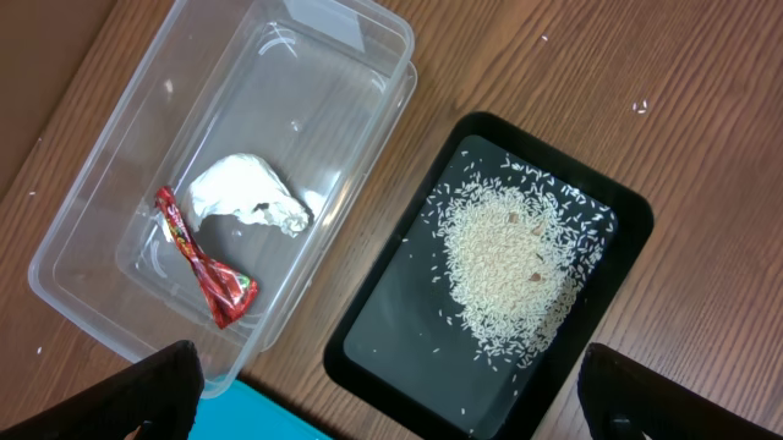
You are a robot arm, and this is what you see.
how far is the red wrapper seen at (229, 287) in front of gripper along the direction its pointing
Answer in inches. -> 9.4 inches from the fingertips.
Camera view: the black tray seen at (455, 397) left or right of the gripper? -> That's right.
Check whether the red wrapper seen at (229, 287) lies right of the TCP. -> Nope.
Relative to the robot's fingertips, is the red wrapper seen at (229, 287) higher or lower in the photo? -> The red wrapper seen at (229, 287) is higher in the photo.
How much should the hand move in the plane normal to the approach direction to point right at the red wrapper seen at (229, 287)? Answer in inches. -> Shift 5.9 inches to the left and 5.6 inches down.
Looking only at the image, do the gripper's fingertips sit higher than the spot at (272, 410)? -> Yep.
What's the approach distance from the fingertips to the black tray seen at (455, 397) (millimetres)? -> 198 millimetres more.
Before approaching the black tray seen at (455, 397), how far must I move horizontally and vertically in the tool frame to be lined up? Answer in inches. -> The in-plane displacement from the gripper axis to the black tray seen at (455, 397) amounts to 2.4 inches to the right and 9.4 inches down.
